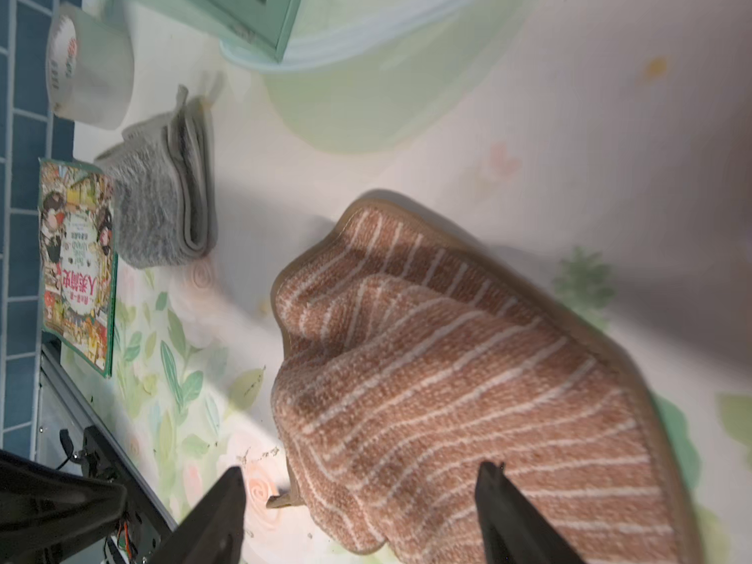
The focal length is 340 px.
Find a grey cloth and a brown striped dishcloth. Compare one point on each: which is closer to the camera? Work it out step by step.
Grey cloth: pixel (155, 169), depth ≈ 29.4 cm
Brown striped dishcloth: pixel (441, 370), depth ≈ 13.2 cm
Depths: 13.2 < 29.4
Closer: brown striped dishcloth
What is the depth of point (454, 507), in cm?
14.1
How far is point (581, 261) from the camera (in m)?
0.143
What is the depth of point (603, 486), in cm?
13.2
